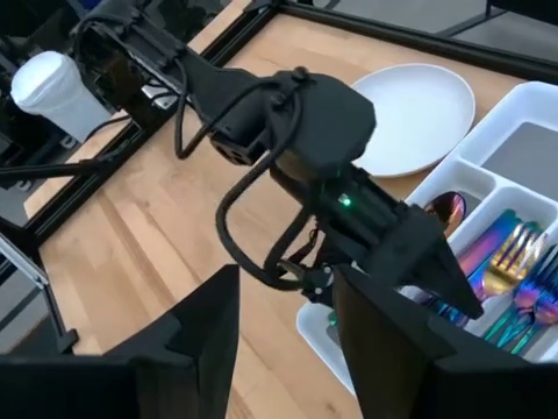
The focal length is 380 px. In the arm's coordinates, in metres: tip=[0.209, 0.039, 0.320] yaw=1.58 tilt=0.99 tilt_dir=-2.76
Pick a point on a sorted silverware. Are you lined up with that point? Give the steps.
Sorted silverware: pixel (530, 279)
Where the gripper would land if lowered straight down: (429, 385)
Gap right in the image ≈ 0.108 m
Gap up in the image ≈ 0.083 m
Image right, in the arm's axes = (cos(yaw), sin(yaw)) = (cos(1.58), sin(1.58)) = (-0.009, 1.000)
Image up, in the arm's axes = (-sin(yaw), cos(yaw)) = (-1.000, -0.009)
Move = gap right × image right + gap up × image up = 0.108 × (-0.009, 1.000) + 0.083 × (-1.000, -0.009) = (-0.084, 0.107) m
Target = tip + move = (0.209, 0.039) + (-0.084, 0.107) = (0.125, 0.146) m
Length of the move = √((-0.084)² + 0.107²) = 0.136 m
Lined up (within 0.02 m)? 0.136 ≥ 0.02, so no
